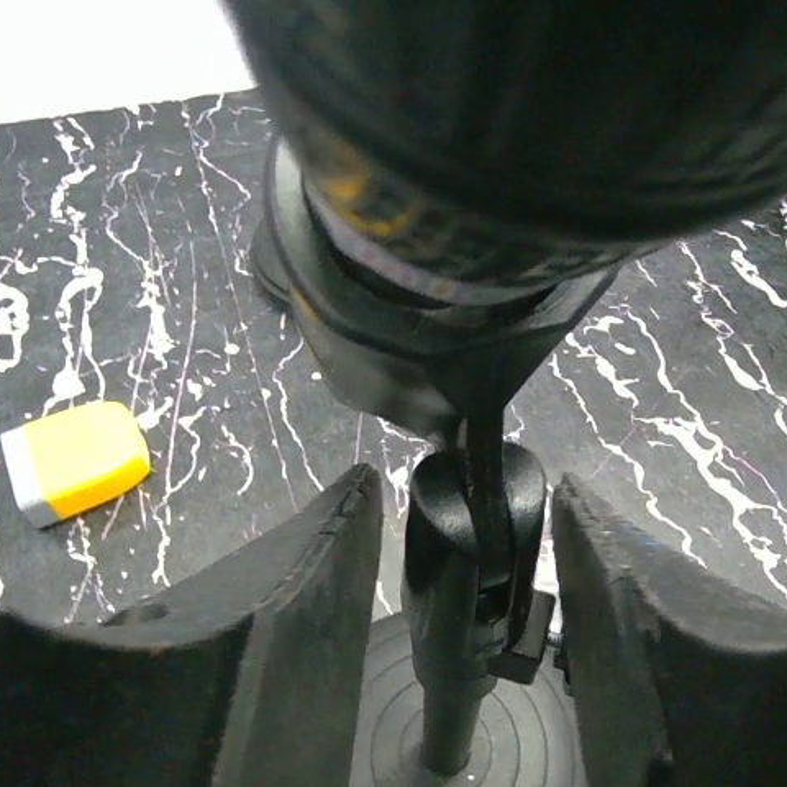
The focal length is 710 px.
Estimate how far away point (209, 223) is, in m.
0.429
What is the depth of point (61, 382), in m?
0.349
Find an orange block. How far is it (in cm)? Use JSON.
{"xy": [76, 463], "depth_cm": 29.8}
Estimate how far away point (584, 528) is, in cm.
10.6
